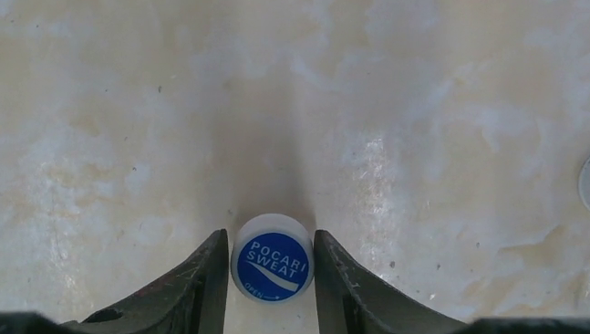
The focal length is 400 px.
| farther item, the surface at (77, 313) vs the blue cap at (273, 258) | The surface at (77, 313) |
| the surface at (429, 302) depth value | 16.5 centimeters |
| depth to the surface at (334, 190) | 15.7 centimeters |
